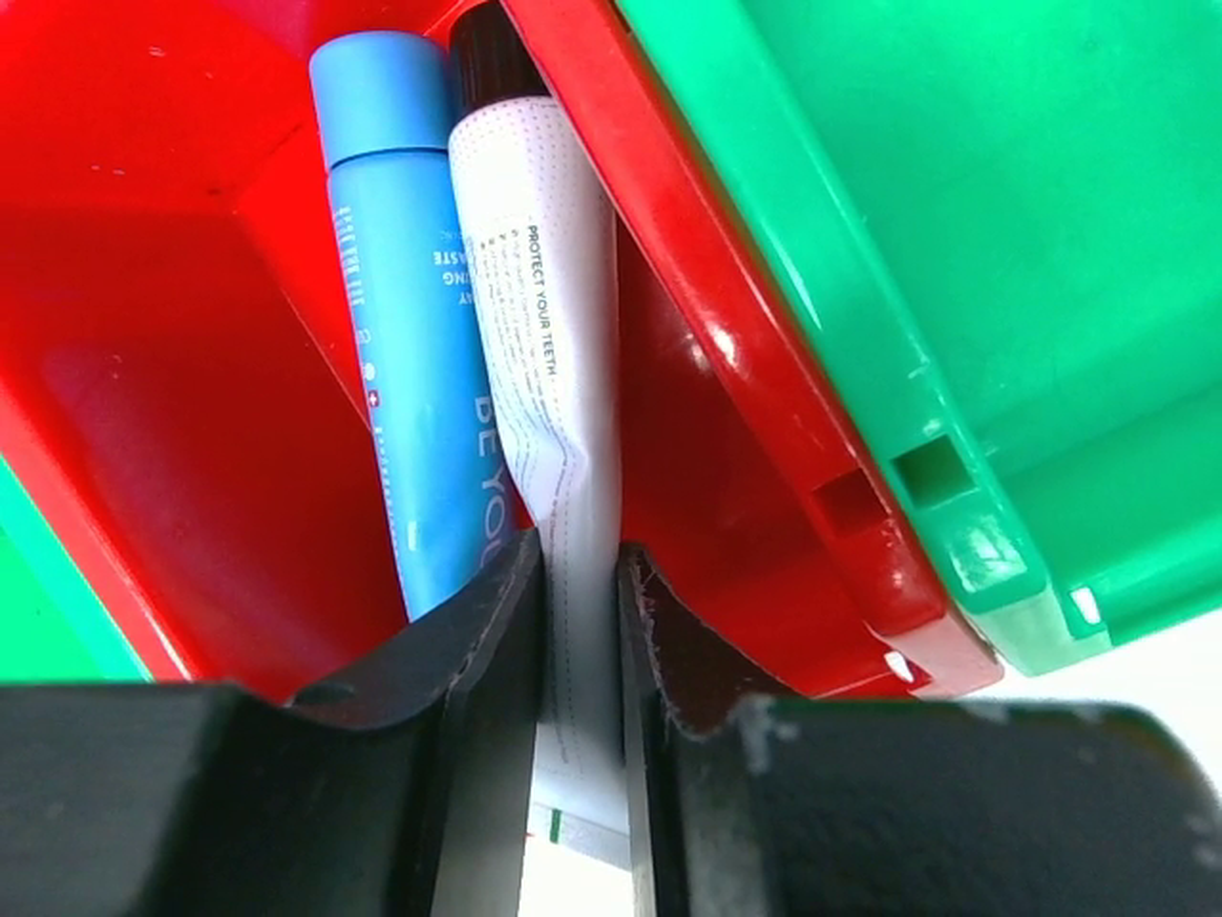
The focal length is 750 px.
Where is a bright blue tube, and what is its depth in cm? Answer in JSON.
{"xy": [379, 81], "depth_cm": 13.6}
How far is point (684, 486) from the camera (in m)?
0.169
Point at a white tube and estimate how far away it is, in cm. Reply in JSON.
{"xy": [537, 214], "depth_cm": 12.7}
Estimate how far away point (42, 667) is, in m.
0.215
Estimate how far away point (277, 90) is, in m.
0.150
